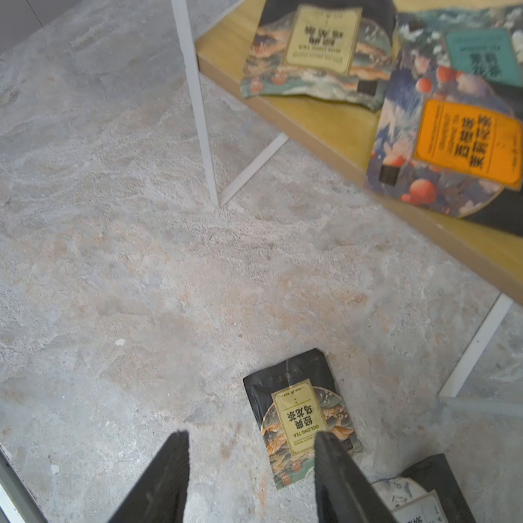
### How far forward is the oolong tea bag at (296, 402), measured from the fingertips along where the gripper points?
Roughly 0.126 m ahead of the tips.

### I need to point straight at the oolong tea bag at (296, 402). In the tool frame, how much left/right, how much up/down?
Go 0.040 m to the right and 0.123 m down.

